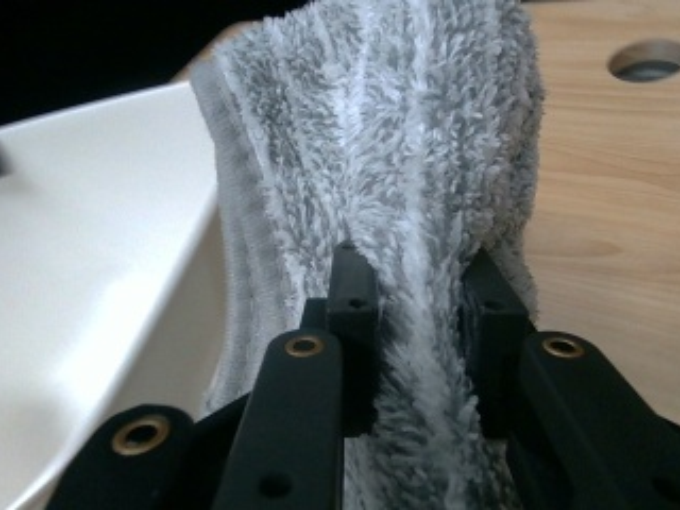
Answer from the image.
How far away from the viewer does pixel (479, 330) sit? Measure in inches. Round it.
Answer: Approx. 3 in
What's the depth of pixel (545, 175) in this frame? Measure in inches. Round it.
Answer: Approx. 11 in
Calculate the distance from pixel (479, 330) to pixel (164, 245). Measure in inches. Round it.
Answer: Approx. 12 in
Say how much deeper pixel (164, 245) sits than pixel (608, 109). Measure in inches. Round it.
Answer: Approx. 2 in
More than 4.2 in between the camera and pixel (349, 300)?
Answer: No
